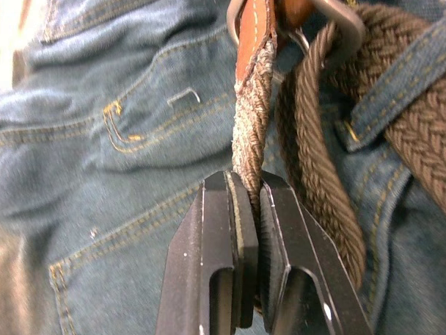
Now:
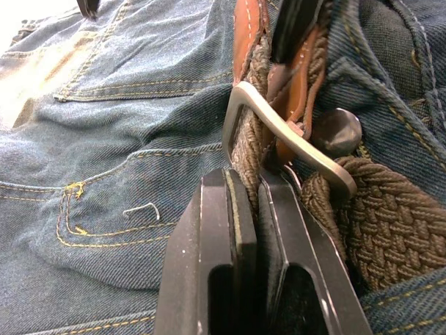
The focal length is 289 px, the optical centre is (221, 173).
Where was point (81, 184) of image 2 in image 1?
[116, 102]
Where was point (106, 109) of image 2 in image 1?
[107, 30]
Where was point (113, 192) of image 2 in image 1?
[150, 95]
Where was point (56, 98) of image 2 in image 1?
[42, 42]
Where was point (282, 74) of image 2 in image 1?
out of view
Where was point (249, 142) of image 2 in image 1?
moved
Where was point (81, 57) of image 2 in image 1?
out of view
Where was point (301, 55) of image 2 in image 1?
out of view
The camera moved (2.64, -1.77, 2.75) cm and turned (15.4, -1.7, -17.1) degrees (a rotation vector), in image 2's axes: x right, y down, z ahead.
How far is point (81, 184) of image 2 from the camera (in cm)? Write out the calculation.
In image 1: (116, 102)
Lens distortion: small
With the camera's turn undone = (116, 102) rotated by (-15.4, 1.7, 17.1) degrees = (143, 155)
Parallax in x = 143 - 81 = 62 px
Pixels from centre = 143 - 221 = -78 px
Depth = (focal length × move right - pixels from centre × move ahead) / parallax = (289 × 2.64 - (-78) × 2.75) / 62 = (762.96 - (-214.5)) / 62 = 977.46 / 62 = 15.8 cm
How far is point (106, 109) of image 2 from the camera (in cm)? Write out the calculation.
In image 1: (107, 30)
Lens distortion: small
With the camera's turn undone = (107, 30) rotated by (-15.4, 1.7, 17.1) degrees = (158, 95)
Parallax in x = 158 - 106 = 52 px
Pixels from centre = 158 - 221 = -63 px
Depth = (focal length × move right - pixels from centre × move ahead) / parallax = (289 × 2.64 - (-63) × 2.75) / 52 = (762.96 - (-173.25)) / 52 = 936.21 / 52 = 18.0 cm
